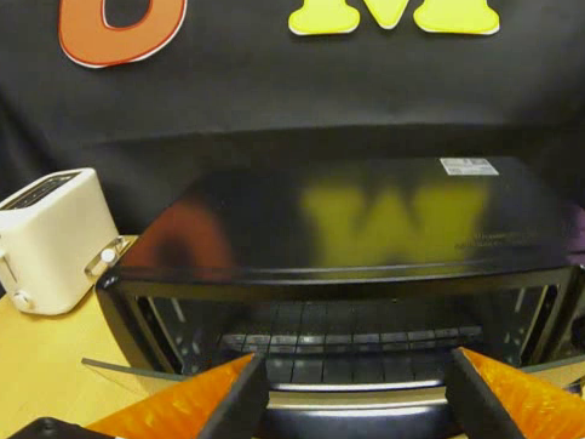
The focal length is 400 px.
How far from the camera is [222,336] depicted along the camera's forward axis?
12.45 inches

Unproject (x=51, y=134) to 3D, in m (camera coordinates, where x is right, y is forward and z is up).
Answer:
(-0.442, 0.583, 0.165)

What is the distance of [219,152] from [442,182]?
38.3 cm

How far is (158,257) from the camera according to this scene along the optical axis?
0.683 ft

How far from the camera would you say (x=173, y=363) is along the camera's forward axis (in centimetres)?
23.7

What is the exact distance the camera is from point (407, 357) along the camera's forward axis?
0.925ft

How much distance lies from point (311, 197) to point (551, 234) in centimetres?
15.8

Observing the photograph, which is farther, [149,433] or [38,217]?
[38,217]

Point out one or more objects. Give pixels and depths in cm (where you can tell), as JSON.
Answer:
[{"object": "wire rack", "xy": [349, 337]}, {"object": "oven door", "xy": [349, 410]}, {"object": "electric oven", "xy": [367, 258], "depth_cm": 18.3}, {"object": "white toaster", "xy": [46, 240], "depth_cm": 38.9}]

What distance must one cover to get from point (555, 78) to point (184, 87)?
565 mm

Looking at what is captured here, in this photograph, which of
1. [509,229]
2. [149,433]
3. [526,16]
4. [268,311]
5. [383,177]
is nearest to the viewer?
[149,433]

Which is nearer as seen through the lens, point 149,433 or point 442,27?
point 149,433

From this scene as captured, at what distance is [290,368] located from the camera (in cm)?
28.9

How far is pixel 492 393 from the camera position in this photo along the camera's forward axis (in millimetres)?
103

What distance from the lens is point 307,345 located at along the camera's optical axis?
30.9 cm

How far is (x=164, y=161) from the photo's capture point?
23.00 inches

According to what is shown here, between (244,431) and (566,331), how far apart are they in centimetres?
17.3

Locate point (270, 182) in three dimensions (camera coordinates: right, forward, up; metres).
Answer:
(-0.018, 0.305, 0.033)
